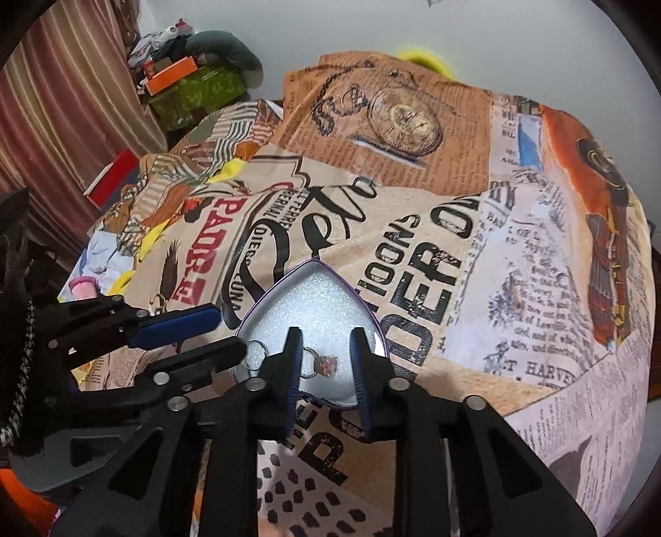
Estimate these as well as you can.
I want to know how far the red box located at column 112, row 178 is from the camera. 72.9 cm
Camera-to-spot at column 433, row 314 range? 17.0 cm
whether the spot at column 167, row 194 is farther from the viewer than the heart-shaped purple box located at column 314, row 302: yes
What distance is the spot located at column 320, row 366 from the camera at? 15.0 cm
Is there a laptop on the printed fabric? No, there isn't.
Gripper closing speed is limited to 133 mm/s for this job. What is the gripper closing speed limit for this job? The gripper closing speed is limited to 133 mm/s.
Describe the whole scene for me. Black gripper jaws reach over a surface covered in fabric printed with newspaper-style text and pictures. A small dish with a silvery inside holds a few rings near the jaws. Behind it are a striped curtain, a pale wall and a pile of assorted items.
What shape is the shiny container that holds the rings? Like a heart or teardrop
